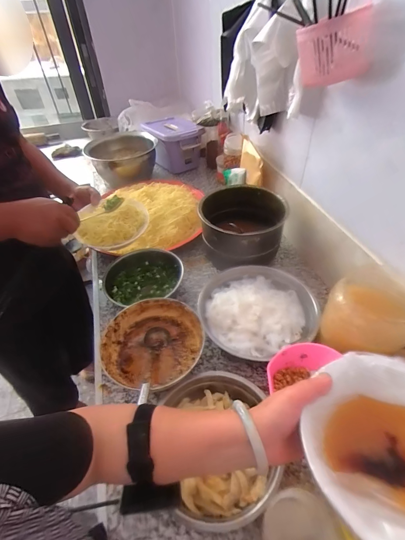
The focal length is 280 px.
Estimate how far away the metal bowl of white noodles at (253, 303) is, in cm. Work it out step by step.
Edge pixels: (197, 313), (320, 313)
True size ≈ 28.2 cm
Apparent size = 320 − 197 = 123 px
Distance from the camera = focal length × true size / apparent size = 280 × 28.2 / 123 = 64.2 cm
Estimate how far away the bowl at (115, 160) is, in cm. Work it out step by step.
Edge pixels: (83, 153), (155, 153)
True size ≈ 31.5 cm
Apparent size = 155 − 83 = 72 px
Distance from the camera = focal length × true size / apparent size = 280 × 31.5 / 72 = 122.5 cm
